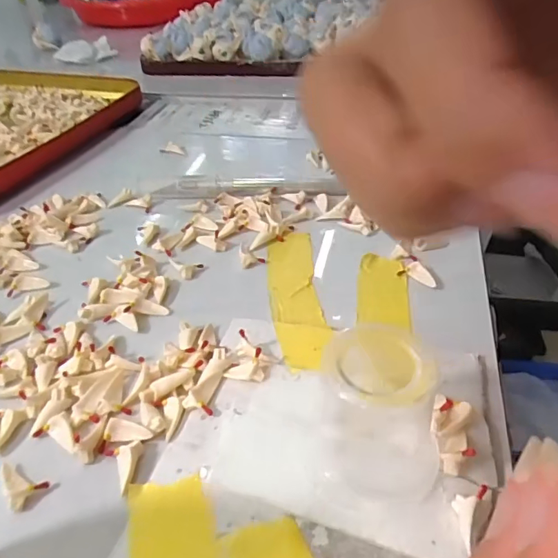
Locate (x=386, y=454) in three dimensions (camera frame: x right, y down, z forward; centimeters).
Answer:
(3.0, 4.9, 13.5)

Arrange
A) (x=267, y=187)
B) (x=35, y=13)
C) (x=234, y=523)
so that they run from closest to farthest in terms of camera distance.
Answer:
1. (x=234, y=523)
2. (x=267, y=187)
3. (x=35, y=13)

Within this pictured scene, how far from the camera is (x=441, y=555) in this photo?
0.114 m

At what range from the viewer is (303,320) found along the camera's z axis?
18.3 cm

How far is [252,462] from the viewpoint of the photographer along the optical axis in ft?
0.446

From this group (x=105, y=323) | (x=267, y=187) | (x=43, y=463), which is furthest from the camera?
(x=267, y=187)

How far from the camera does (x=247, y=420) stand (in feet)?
0.484

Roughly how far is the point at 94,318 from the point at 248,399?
0.077m

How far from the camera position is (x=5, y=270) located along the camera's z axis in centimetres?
21.9

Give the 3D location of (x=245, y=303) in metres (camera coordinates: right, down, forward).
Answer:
(-0.013, 0.010, 0.199)

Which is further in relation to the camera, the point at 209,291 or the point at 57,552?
the point at 209,291

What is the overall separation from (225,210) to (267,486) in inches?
5.85

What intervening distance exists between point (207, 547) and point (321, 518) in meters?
0.029

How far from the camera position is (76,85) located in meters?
0.404

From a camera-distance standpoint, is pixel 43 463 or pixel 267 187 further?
pixel 267 187

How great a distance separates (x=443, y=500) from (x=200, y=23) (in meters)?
0.494

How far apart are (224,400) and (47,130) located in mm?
249

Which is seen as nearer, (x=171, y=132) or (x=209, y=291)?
(x=209, y=291)

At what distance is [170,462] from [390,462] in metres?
0.062

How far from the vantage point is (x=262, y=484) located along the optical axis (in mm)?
130

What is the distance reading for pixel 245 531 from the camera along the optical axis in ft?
0.399

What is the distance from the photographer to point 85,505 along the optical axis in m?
0.134

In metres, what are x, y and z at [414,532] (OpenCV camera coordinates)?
(0.033, 0.062, 0.118)
